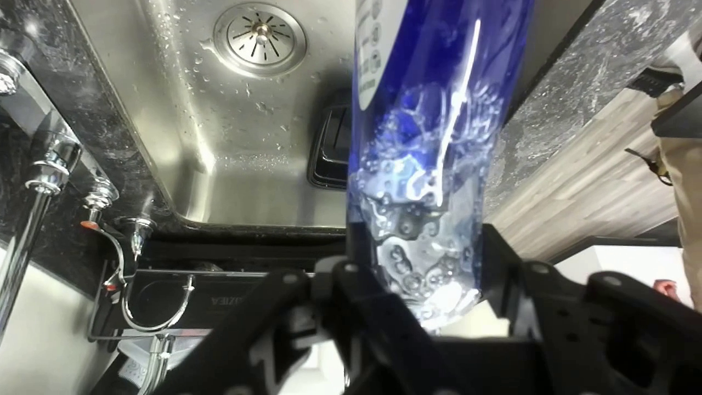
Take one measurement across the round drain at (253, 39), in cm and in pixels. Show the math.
Real span ≈ 11.3 cm
Endpoints: (214, 38), (305, 41)
Apparent span = sqrt((305 - 214)^2 + (41 - 38)^2) = 91 px
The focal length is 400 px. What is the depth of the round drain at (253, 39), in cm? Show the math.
Depth = focal length * real span / apparent span = 400 * 11.3 / 91 = 49.7 cm
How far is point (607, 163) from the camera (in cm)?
226.2
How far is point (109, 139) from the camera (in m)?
0.441
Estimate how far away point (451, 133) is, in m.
0.154
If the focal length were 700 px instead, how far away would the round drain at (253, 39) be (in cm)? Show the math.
Depth = focal length * real span / apparent span = 700 * 11.3 / 91 = 86.9 cm
